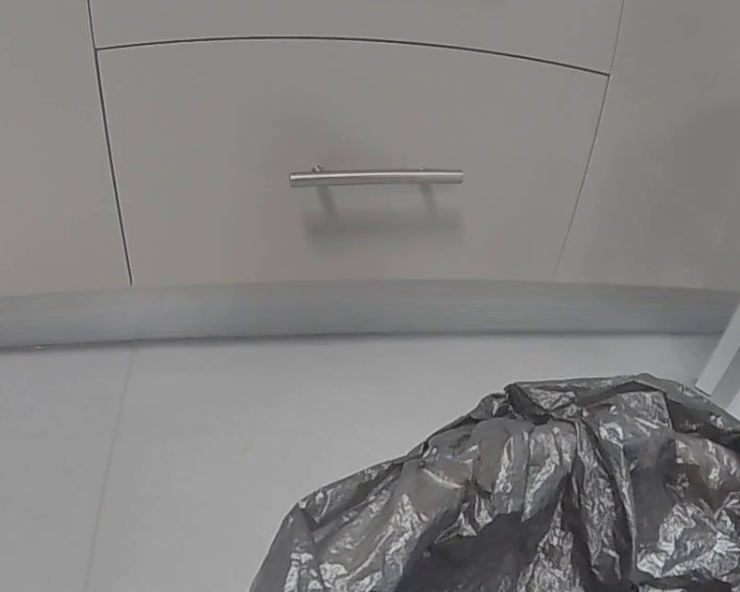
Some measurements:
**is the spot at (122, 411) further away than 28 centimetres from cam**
yes

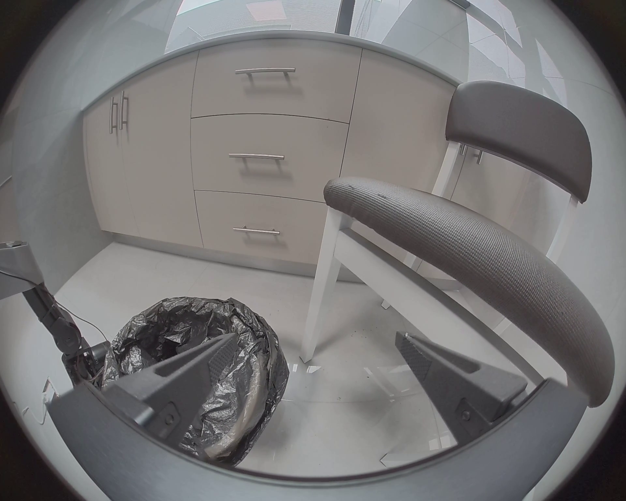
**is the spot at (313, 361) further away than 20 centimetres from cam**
yes

